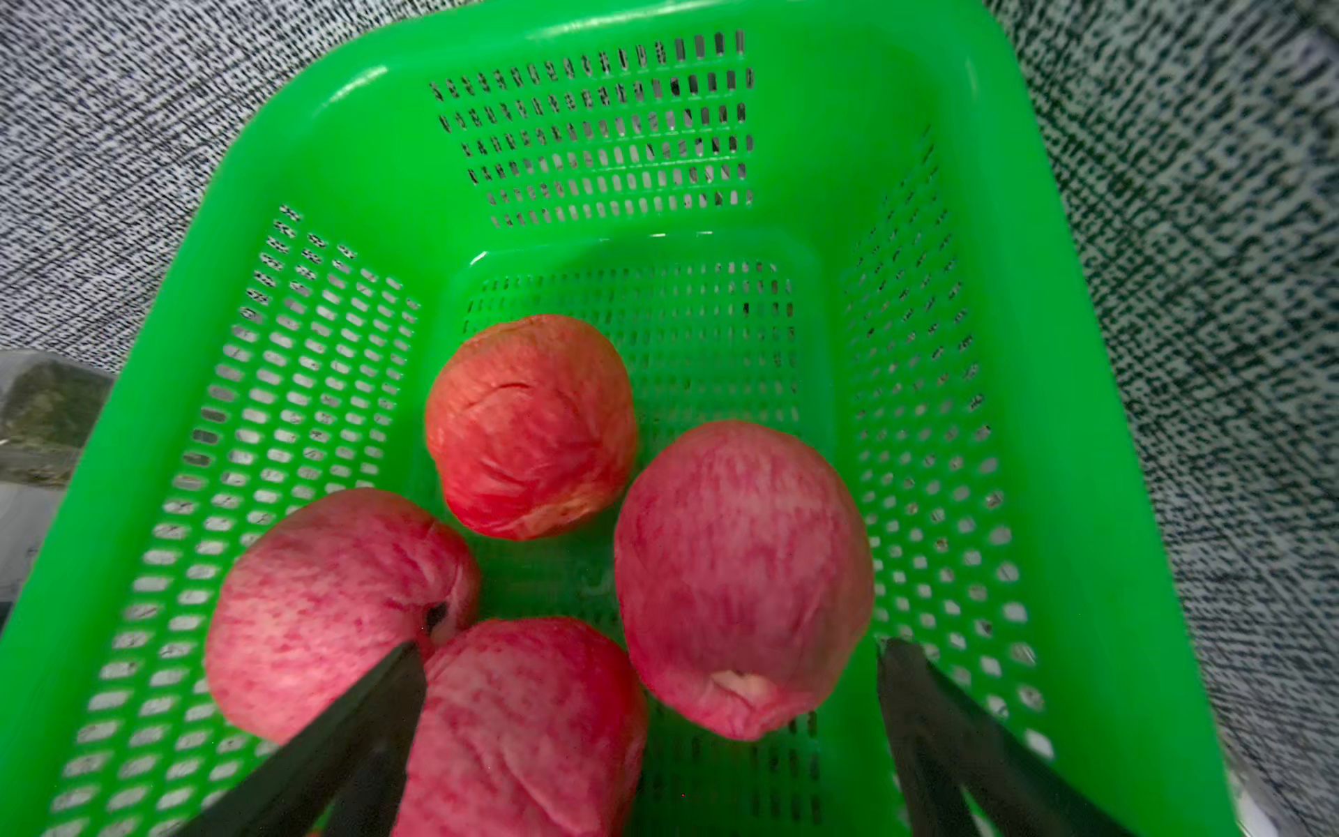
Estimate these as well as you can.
Operator: the apple @ <738, 573> broader than 10 centimetres
a) Yes
b) No
Robot: b)
Operator: Which is the more faraway one, the green basket @ <579, 130> or the apple @ <738, 573>?
a) the apple
b) the green basket
Robot: b)
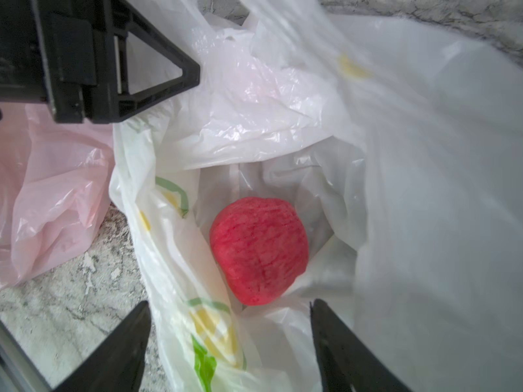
Operator: the red apple @ <260, 251> broader than 20 centimetres
a) No
b) Yes
Robot: a)
